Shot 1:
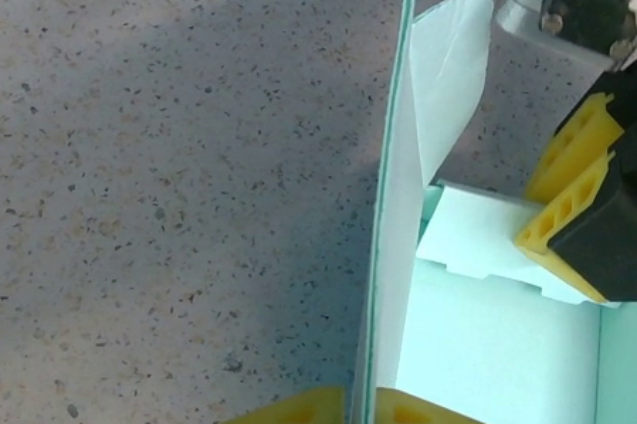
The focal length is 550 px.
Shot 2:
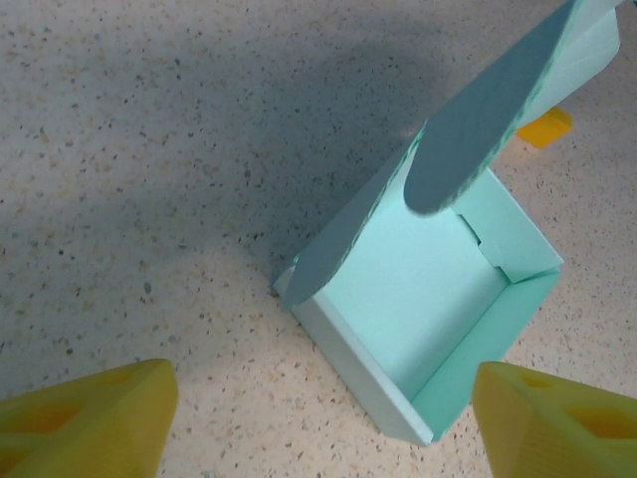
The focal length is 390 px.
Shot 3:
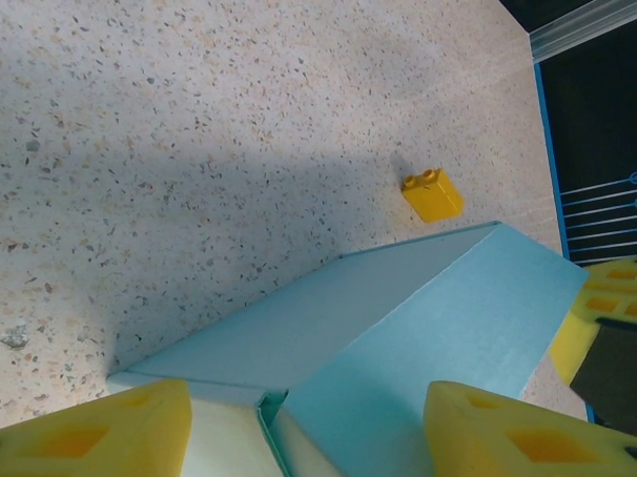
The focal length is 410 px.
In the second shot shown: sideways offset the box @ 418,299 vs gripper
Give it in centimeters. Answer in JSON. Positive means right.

{"right_cm": 5.9}

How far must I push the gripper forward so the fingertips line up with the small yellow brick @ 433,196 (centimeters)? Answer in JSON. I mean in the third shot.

{"value_cm": 23.0}

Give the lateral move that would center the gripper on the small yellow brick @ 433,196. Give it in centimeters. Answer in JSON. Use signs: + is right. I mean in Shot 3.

{"right_cm": 9.5}

